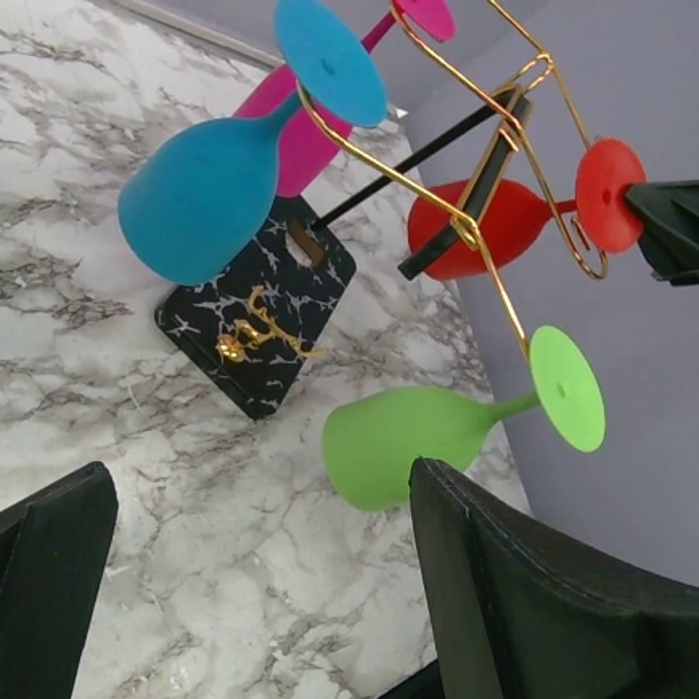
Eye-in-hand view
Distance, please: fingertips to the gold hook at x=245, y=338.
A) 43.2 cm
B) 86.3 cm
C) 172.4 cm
A)
